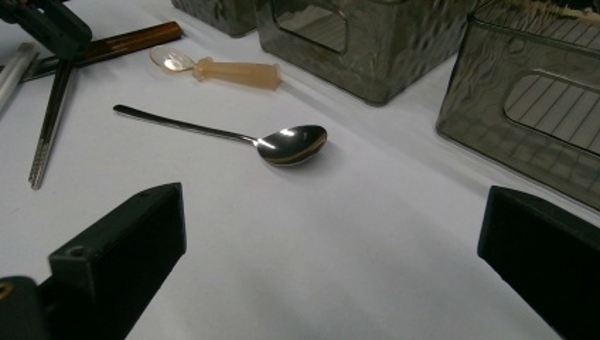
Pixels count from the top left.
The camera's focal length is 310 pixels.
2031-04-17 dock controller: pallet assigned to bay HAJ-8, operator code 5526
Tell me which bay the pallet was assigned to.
The pallet was assigned to bay HAJ-8.
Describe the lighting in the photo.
Rather dim, with soft shadows
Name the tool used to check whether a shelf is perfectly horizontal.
A spirit level
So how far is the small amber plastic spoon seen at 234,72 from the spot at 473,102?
18.3 cm.
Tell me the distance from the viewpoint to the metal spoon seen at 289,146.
19.4 cm.
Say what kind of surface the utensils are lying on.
The utensils are lying on a plain white surface.
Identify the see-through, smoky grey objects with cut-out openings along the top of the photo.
They are translucent storage bins.
